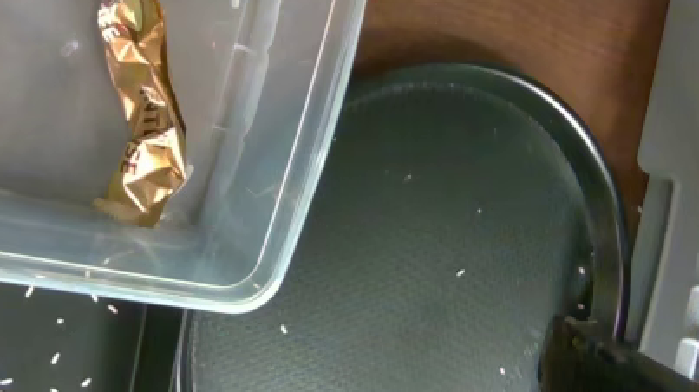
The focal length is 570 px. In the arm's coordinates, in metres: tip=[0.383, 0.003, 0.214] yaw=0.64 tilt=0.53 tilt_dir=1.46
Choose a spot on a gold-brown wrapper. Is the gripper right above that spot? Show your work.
Gold-brown wrapper: pixel (150, 177)
Going straight down, the gripper lands at: (121, 188)
Offset right in the picture ≈ 0.013 m
Offset up in the picture ≈ 0.005 m
Picture right, in the arm's axes = (cos(yaw), sin(yaw)) = (cos(0.64), sin(0.64)) = (0.802, 0.597)
Picture up, in the arm's axes = (-sin(yaw), cos(yaw)) = (-0.597, 0.802)
Move = offset right · picture right + offset up · picture up = 0.013 · (0.802, 0.597) + 0.005 · (-0.597, 0.802) = (0.007, 0.012) m
New position = tip + move = (0.383, 0.003) + (0.007, 0.012) = (0.390, 0.015) m
Length of the move = √(0.007² + 0.012²) = 0.014 m
Lined up (within 0.02 m)? 0.014 < 0.02, so yes
